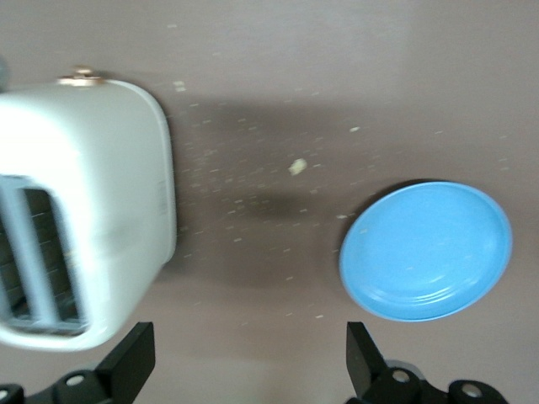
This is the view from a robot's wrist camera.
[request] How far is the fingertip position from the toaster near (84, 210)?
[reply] ~15.5 cm
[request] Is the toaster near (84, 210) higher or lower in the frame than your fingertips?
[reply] higher
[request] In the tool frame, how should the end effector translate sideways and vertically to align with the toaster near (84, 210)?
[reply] 12.6 cm to the left / 5.2 cm up
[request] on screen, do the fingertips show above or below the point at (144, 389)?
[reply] above
